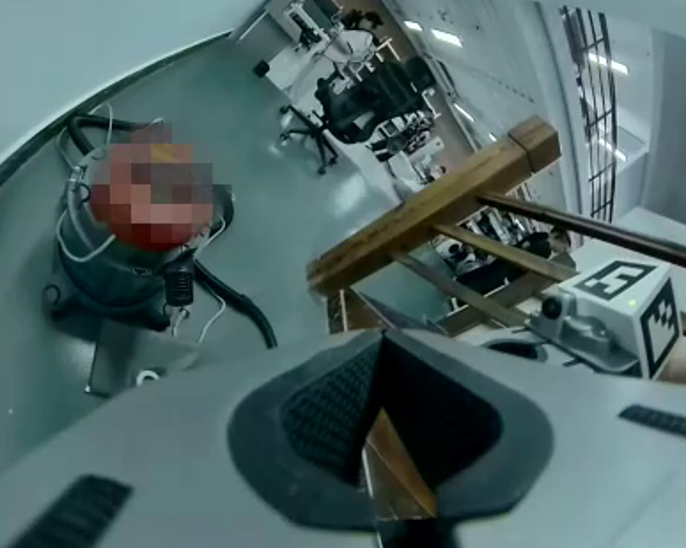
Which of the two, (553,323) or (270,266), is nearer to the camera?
(553,323)

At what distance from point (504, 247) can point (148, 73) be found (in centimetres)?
173.7

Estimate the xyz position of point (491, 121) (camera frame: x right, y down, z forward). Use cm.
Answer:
(283.0, -279.5, 400.4)

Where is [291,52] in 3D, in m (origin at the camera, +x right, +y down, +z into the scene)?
(-0.558, -2.033, 1.954)

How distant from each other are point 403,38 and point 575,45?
3532mm

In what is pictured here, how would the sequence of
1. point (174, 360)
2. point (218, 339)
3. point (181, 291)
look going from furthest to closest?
point (218, 339), point (174, 360), point (181, 291)

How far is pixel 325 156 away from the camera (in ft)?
6.627

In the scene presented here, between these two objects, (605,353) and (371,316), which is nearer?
(605,353)

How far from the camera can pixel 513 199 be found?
0.805 m

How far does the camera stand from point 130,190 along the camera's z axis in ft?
1.246

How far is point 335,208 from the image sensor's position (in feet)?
6.542

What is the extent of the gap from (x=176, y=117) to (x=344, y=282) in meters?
1.141

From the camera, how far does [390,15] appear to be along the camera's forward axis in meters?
3.620

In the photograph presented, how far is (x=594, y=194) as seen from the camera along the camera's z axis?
11.834 feet

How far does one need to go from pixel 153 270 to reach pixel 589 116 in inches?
190.69

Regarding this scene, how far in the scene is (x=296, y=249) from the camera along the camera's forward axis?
1423mm

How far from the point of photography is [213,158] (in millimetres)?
1172

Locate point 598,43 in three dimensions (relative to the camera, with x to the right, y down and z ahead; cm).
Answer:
(311.5, -260.7, 155.3)

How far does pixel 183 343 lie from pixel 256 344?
0.269 meters

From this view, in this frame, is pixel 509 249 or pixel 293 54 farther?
pixel 293 54

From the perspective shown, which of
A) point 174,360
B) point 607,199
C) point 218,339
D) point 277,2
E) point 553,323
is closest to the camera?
point 553,323

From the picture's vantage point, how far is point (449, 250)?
3842 mm

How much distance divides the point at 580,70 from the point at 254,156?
12.993 ft
